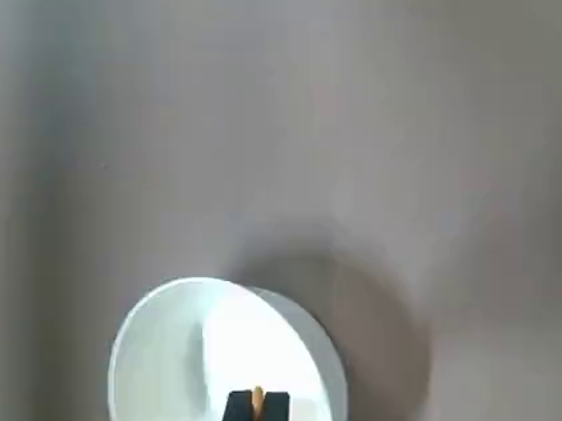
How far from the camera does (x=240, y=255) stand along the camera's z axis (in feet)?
0.88

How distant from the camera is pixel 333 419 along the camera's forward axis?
7.98 inches

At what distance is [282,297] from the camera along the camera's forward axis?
0.25m

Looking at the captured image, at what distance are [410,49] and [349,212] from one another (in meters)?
0.08

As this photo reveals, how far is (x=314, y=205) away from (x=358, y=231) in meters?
0.03

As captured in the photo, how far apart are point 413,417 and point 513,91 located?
145mm

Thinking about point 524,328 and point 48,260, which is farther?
point 48,260

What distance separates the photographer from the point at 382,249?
231 millimetres

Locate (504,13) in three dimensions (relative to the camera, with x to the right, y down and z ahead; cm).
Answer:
(8.9, -7.8, 20.7)

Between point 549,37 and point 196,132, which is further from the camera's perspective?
point 196,132

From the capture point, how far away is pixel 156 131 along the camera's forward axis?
29.7cm

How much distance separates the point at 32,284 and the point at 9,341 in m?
0.05

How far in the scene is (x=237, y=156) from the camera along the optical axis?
0.27 meters

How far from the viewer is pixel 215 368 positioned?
0.26m

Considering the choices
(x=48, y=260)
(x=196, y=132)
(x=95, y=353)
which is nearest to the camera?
(x=196, y=132)

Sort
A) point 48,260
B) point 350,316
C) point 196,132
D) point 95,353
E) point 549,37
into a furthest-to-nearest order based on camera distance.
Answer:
point 48,260 > point 95,353 > point 196,132 > point 350,316 > point 549,37

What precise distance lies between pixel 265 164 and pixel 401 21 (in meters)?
0.09

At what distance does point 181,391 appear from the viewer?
25.5 cm

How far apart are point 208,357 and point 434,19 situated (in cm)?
19.0

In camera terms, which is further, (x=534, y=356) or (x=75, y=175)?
(x=75, y=175)

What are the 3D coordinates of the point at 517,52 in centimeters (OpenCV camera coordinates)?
(9.3, -6.2, 20.4)

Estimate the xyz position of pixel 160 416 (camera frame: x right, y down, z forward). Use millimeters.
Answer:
(-59, 101, 248)

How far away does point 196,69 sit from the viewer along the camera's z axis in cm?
28.2
